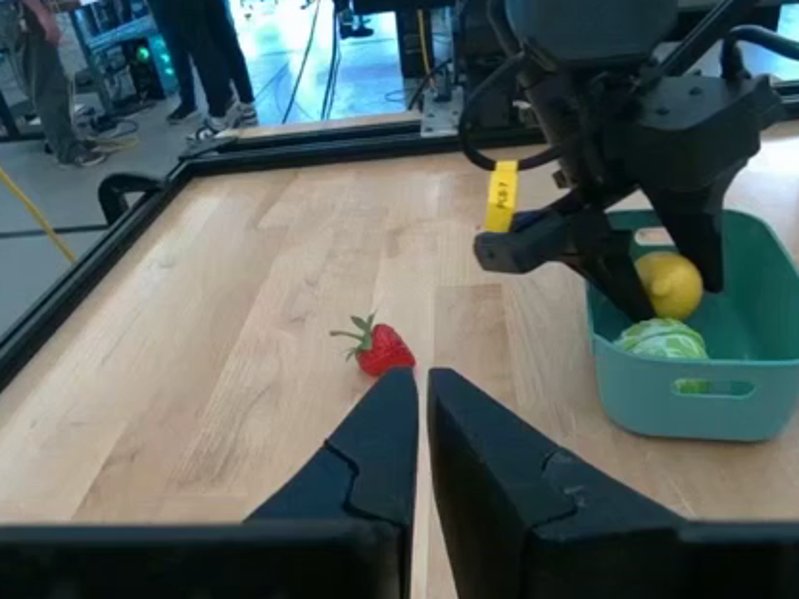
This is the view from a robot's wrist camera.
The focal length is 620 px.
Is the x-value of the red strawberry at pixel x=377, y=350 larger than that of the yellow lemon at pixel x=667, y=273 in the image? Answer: no
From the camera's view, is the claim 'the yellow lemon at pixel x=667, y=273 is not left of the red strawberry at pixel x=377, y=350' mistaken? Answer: no
